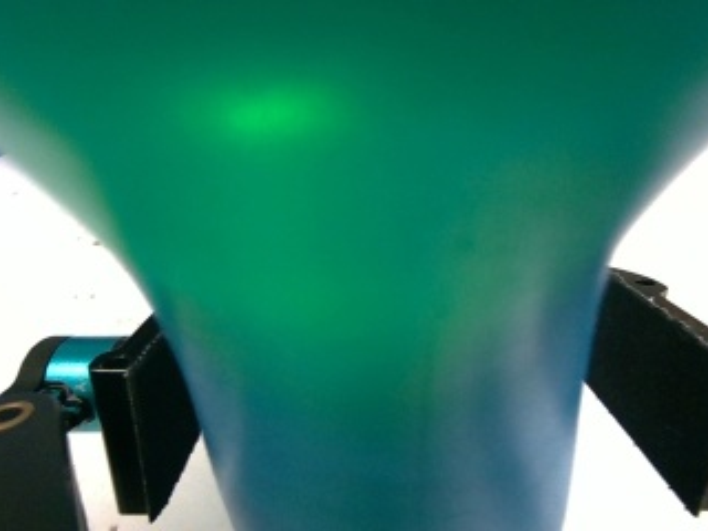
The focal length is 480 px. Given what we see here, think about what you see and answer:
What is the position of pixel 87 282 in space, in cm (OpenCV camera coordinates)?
(-12.5, 0.8, 22.4)

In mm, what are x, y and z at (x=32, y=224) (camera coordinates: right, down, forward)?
(-179, -23, 265)

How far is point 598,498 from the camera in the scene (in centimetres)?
13.7

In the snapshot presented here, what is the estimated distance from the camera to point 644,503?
0.135 m

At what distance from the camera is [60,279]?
0.743 feet

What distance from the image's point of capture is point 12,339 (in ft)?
0.657

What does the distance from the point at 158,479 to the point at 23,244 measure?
9.12 inches

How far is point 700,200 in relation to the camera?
0.237 metres

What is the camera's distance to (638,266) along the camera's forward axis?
0.206 metres

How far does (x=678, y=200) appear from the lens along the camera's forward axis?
23.8 centimetres

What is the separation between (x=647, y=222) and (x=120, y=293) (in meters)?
0.247

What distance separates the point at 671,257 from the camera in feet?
0.684

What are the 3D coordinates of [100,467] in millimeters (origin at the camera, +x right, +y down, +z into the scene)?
(-83, 66, 155)

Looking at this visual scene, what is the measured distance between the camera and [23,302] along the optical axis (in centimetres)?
21.7
